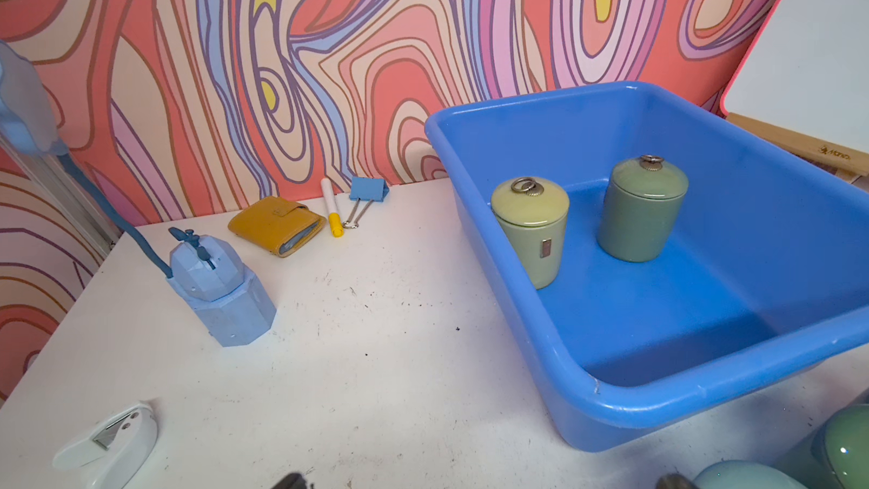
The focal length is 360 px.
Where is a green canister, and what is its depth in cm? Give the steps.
Position in the image: (646, 190)
Opposite edges: (605, 196), (675, 220)
Size in the image = sqrt((675 - 605)**2 + (220 - 196)**2) = 74 px
Actual size ~ 7.6 cm
Distance from the camera = focal length * actual size / size in the image = 360 * 7.6 / 74 = 37.0 cm
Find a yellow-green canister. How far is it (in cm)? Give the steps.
Position in the image: (530, 201)
Opposite edges: (516, 179), (561, 259)
Size in the image = sqrt((561 - 516)**2 + (259 - 179)**2) = 92 px
Actual size ~ 8.9 cm
Distance from the camera = focal length * actual size / size in the image = 360 * 8.9 / 92 = 34.8 cm
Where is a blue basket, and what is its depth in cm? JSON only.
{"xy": [794, 269], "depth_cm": 34.0}
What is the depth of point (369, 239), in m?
0.478
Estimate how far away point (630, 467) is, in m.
0.276
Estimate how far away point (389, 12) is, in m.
0.467
